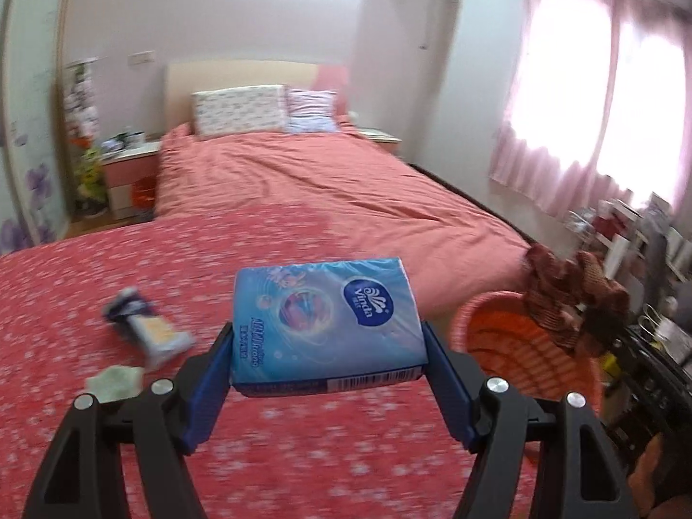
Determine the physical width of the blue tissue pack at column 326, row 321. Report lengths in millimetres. 69 millimetres.
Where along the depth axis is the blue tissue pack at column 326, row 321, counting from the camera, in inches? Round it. 4 inches.
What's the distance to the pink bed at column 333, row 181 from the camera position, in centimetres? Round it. 133 centimetres.
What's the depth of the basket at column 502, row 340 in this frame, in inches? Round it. 17 inches.
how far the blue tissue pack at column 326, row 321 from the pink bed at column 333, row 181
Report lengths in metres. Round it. 1.28 metres.
